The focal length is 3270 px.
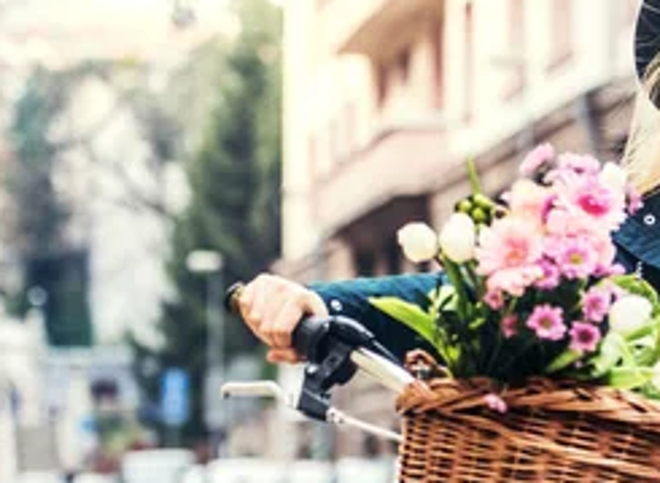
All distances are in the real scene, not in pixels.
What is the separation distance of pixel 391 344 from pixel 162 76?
7297 centimetres

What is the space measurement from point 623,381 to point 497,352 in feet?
0.47

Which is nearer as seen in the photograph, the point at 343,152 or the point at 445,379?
the point at 445,379

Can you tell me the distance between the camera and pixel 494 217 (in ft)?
11.9

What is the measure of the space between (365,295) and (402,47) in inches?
1466

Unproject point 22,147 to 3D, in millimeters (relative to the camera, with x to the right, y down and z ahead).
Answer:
(-6938, -2129, 74561)

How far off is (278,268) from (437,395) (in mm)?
49288

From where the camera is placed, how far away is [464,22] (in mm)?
35906

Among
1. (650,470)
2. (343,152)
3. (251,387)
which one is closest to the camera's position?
(650,470)

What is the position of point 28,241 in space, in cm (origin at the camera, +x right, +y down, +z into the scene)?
(-725, 0, 7923)

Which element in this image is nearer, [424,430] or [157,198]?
[424,430]

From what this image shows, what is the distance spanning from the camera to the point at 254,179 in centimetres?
7369

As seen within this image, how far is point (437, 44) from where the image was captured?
3883 cm

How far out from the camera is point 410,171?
121 feet

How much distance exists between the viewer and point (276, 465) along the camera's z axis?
4018 centimetres

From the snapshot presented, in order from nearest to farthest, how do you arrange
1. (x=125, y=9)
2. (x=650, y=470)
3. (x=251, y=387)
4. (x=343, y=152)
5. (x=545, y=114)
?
(x=650, y=470)
(x=251, y=387)
(x=545, y=114)
(x=343, y=152)
(x=125, y=9)

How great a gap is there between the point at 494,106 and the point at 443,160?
2691 mm

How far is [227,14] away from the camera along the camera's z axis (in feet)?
249

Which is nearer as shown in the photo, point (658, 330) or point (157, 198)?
point (658, 330)

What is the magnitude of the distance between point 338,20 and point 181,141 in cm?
3443

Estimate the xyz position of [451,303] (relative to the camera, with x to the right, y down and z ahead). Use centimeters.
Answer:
(13, 7, 361)

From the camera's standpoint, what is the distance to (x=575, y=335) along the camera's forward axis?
3.46 meters

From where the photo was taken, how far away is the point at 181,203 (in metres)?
75.8
